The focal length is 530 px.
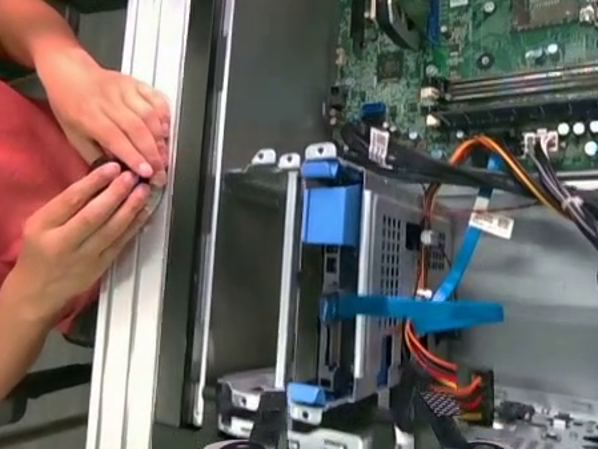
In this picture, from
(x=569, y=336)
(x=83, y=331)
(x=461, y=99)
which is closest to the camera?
(x=569, y=336)

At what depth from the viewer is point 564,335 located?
13.06 inches

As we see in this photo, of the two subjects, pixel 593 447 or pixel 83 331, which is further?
pixel 83 331

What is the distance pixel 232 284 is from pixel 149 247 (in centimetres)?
25.8

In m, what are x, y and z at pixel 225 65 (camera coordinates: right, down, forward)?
(-0.040, -0.086, 0.286)

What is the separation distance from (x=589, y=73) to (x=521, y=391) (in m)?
0.208

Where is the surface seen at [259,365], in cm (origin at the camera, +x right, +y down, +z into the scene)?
(-2.5, 8.9, 33.8)

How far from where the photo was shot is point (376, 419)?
0.215m

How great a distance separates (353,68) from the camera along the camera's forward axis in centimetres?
41.9

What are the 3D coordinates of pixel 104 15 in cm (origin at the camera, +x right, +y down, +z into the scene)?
(-77.6, -83.7, 210.9)

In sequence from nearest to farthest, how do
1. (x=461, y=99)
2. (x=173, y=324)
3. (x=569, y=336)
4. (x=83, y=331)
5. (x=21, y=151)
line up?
1. (x=173, y=324)
2. (x=569, y=336)
3. (x=461, y=99)
4. (x=21, y=151)
5. (x=83, y=331)

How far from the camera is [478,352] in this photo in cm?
36.0

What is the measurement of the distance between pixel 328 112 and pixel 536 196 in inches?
7.17

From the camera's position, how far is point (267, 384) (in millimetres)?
288

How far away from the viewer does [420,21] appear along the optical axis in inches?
14.16

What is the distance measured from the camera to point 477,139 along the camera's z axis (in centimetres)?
32.5

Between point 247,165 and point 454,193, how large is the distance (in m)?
0.154

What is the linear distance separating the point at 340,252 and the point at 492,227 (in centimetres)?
10.7

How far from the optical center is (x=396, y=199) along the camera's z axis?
0.287 metres

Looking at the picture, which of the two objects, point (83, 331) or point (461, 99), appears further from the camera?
point (83, 331)

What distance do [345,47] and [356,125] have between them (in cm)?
10.1

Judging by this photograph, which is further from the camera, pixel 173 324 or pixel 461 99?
pixel 461 99

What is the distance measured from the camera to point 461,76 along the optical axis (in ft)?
1.208
